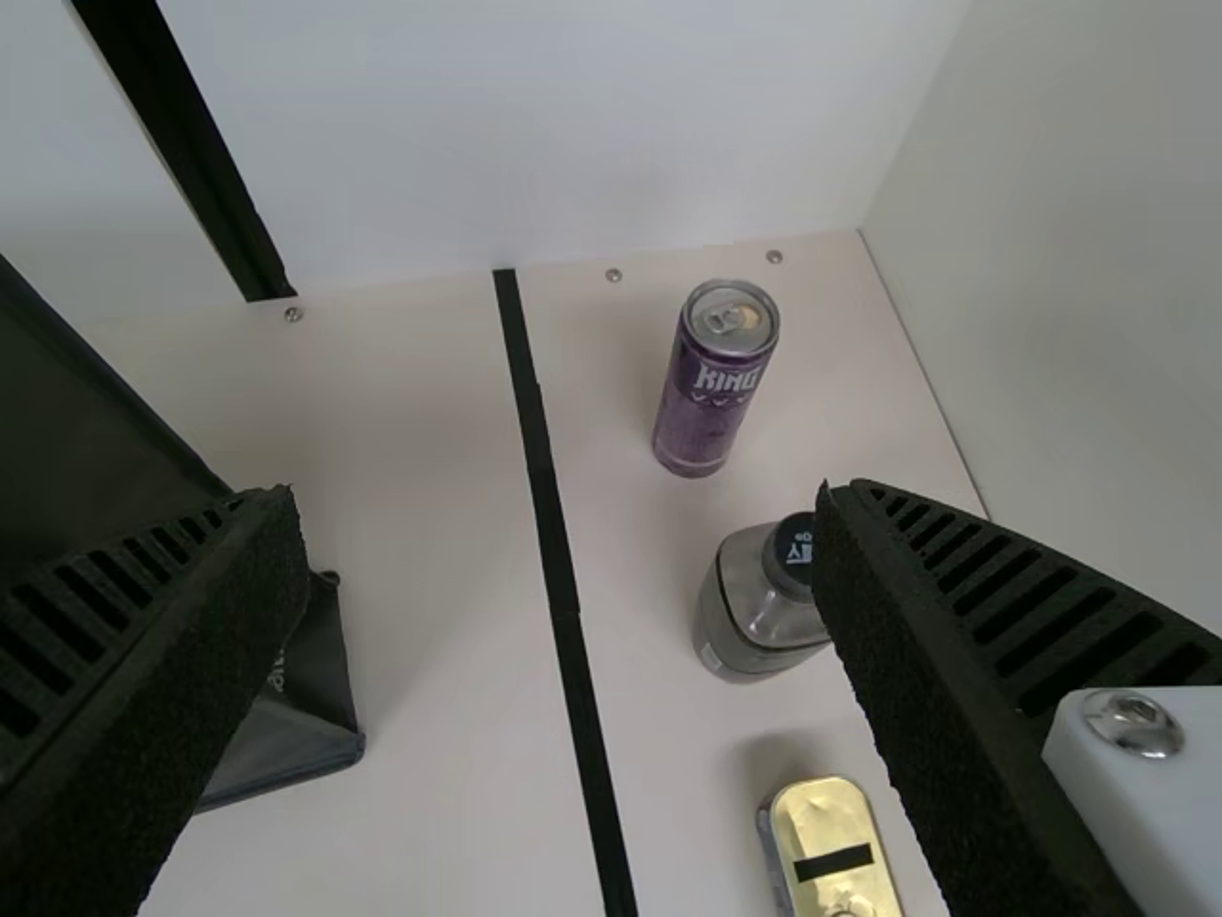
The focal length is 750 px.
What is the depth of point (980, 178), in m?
0.493
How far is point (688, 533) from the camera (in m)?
0.519
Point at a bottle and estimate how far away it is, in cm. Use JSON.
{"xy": [757, 616], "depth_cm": 36.4}
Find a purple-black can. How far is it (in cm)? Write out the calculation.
Position in the image: (728, 333)
Opposite edges: (669, 367), (754, 389)
Apparent size = sqrt((754 - 669)^2 + (389 - 367)^2) = 88 px
Actual size ≈ 5.1 cm
Distance = focal length * actual size / apparent size = 750 * 5.1 / 88 = 43.5 cm
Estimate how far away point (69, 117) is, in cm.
43.1
